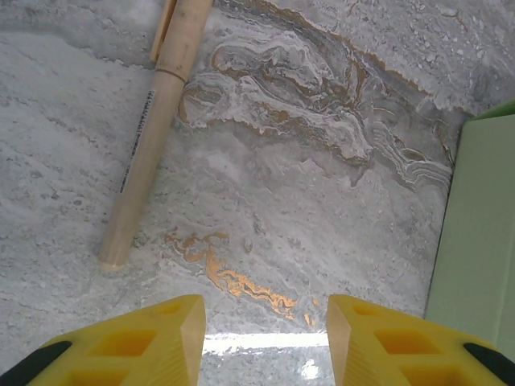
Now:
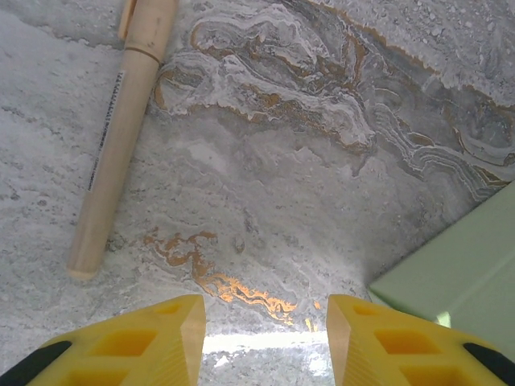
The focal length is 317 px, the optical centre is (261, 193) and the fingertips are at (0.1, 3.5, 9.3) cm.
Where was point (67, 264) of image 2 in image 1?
[97, 257]
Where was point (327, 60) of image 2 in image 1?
[332, 82]
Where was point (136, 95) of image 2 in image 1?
[164, 111]
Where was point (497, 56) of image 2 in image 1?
[485, 81]
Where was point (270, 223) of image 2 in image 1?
[276, 227]
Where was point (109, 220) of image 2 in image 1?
[136, 220]
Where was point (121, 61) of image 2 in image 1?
[152, 80]
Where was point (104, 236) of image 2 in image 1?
[131, 233]
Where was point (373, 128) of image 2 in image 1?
[371, 143]
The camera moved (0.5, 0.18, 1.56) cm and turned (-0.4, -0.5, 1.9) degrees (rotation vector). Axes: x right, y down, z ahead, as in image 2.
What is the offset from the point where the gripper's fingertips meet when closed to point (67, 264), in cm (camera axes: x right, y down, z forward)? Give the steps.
Match in image 1: (97, 257)
Lens distortion: small
Corrected for the turn = (97, 257) rotated by (0.4, 0.5, -1.9) degrees = (103, 260)
Parallax in x = 103 - 67 = 36 px
Pixels from centre = 103 - 261 = -158 px
Depth = (focal length · move right - pixels from centre · move ahead) / parallax = (317 · 0.5 - (-158) · 1.56) / 36 = (158.5 - (-246.48)) / 36 = 404.98 / 36 = 11.2 cm
Right of the camera = (x - centre x) · depth / focal length = (67 - 261) · 11.2 / 317 = -6.9 cm
Down from the camera = (y - centre y) · depth / focal length = (264 - 193) · 11.2 / 317 = 2.5 cm
From the fingertips = (right, down, depth) - fingertips = (-6.9, 2.5, 11.2) - (0.1, 3.5, 9.3) = (-7.0, -1.0, 1.9) cm
Is that point where the fingertips would close? no
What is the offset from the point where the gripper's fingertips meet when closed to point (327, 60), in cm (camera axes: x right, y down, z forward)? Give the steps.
Match in image 1: (332, 82)
Lens distortion: small
Corrected for the turn = (332, 82) rotated by (0.4, 0.5, -1.9) degrees = (331, 77)
Parallax in y = 77 - 60 = 17 px
Pixels from centre = 77 - 193 = -116 px
Depth = (focal length · move down - pixels from centre · move ahead) / parallax = (317 · 0.18 - (-116) · 1.56) / 17 = (57.06 - (-180.96)) / 17 = 238.02 / 17 = 14.0 cm
Right of the camera = (x - centre x) · depth / focal length = (327 - 261) · 14.0 / 317 = 2.9 cm
Down from the camera = (y - centre y) · depth / focal length = (60 - 193) · 14.0 / 317 = -5.9 cm
From the fingertips = (right, down, depth) - fingertips = (2.9, -5.9, 14.0) - (0.1, 3.5, 9.3) = (2.8, -9.4, 4.7) cm
Is that point where the fingertips would close? no
